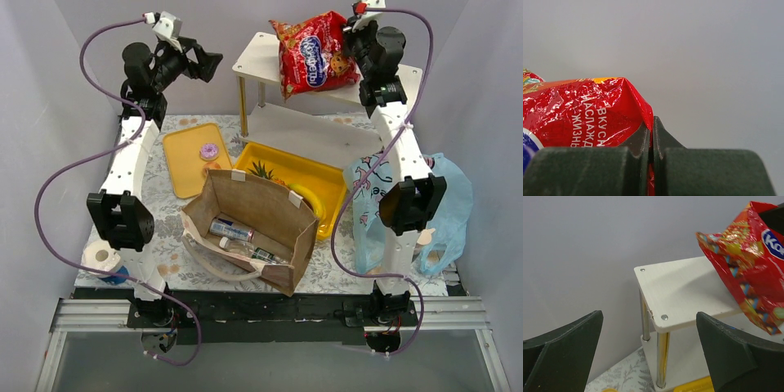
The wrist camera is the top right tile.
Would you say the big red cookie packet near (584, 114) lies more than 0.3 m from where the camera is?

No

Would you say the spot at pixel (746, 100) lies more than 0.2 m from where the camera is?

Yes

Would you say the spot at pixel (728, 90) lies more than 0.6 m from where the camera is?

No

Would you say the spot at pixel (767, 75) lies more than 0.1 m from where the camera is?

Yes

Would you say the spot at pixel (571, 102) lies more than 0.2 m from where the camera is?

No

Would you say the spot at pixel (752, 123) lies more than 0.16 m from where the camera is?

Yes

